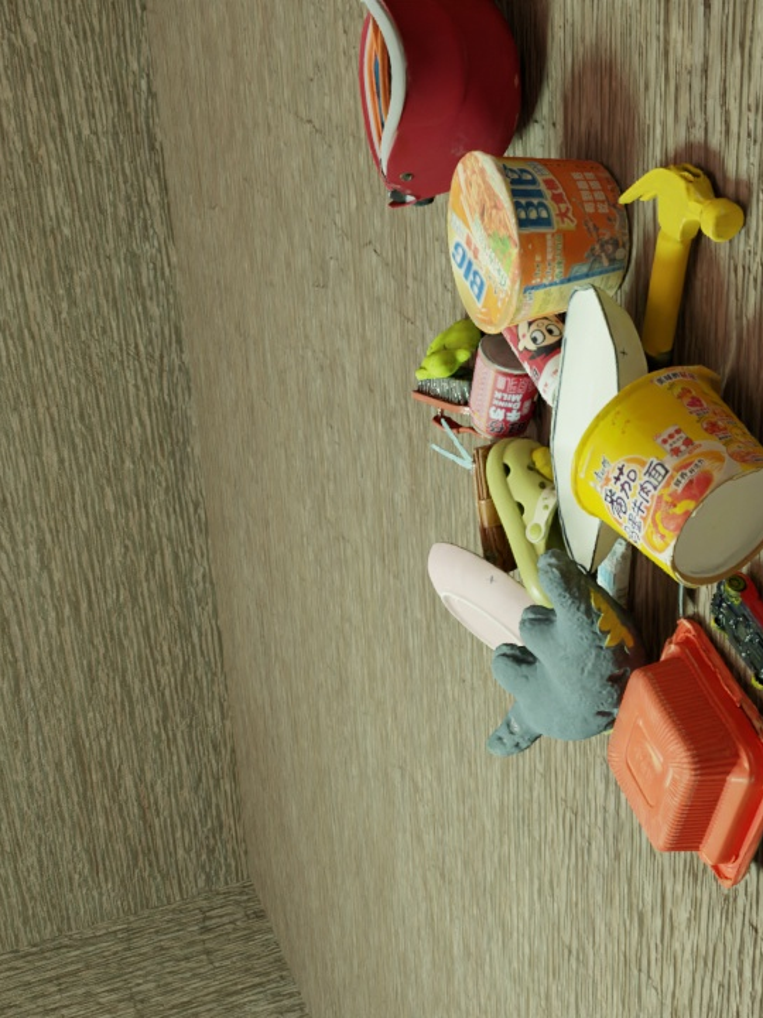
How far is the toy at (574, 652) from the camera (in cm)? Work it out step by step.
Edges: (588, 573), (499, 756)
Real span ≈ 18.5 cm
Span in pixels = √((588 − 499)² + (756 − 573)²) = 203 px
Focal length ≈ 1300 px
Distance = focal length × real span / span in pixels = 1300 × 18.5 / 203 = 118.5 cm
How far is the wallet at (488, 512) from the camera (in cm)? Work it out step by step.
Edges: (474, 447), (501, 570)
Real span ≈ 12.7 cm
Span in pixels = √((501 − 474)² + (570 − 447)²) = 126 px
Distance = focal length × real span / span in pixels = 1300 × 12.7 / 126 = 131.0 cm
